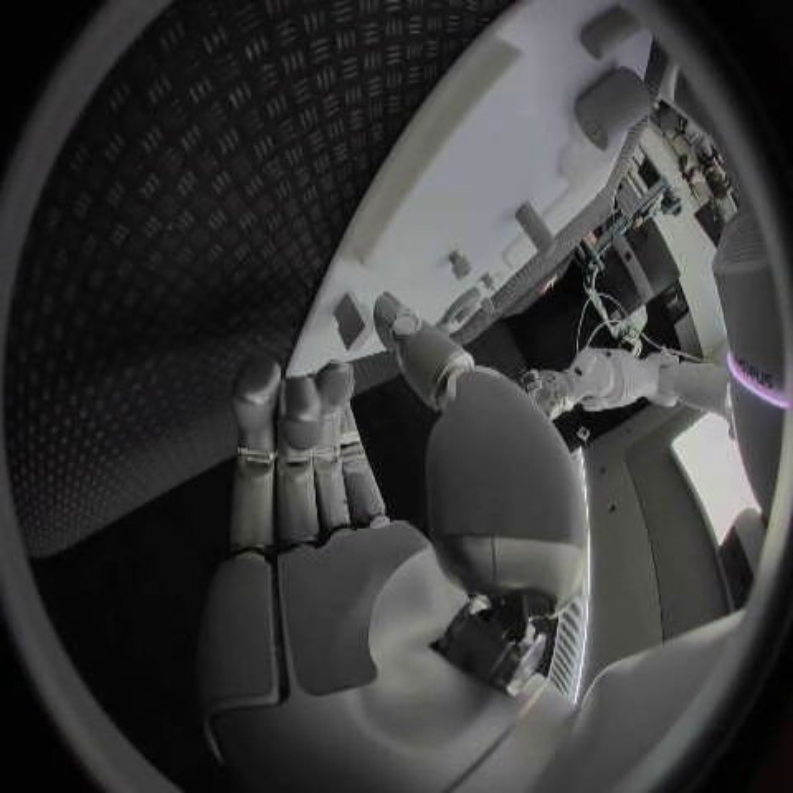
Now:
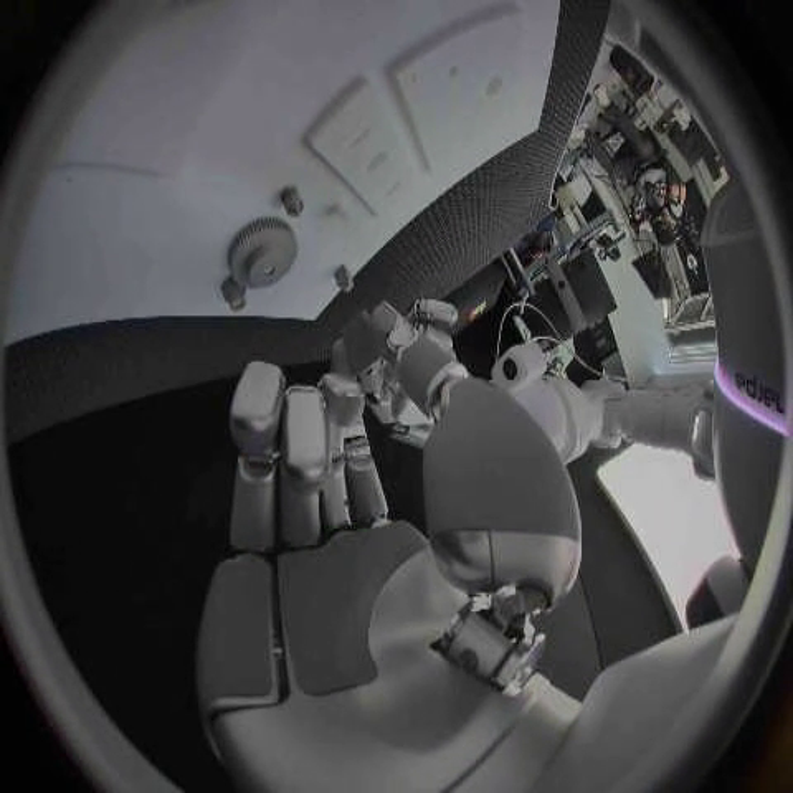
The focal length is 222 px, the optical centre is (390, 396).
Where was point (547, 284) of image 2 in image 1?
[614, 256]
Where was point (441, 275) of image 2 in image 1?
[532, 277]
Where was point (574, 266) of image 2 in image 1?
[637, 236]
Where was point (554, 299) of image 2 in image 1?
[622, 270]
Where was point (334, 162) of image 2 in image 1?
[510, 259]
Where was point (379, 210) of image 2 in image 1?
[516, 267]
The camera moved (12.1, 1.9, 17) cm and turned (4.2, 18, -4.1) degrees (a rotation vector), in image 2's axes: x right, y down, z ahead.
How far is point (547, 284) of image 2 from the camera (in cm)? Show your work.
Same point in image 1: (614, 256)
Lens distortion: too large to triangulate
Depth by eye ≈ 100.3 cm
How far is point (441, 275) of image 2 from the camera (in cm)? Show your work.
Same point in image 1: (532, 277)
Lens distortion: too large to triangulate
Depth by eye ≈ 48.7 cm
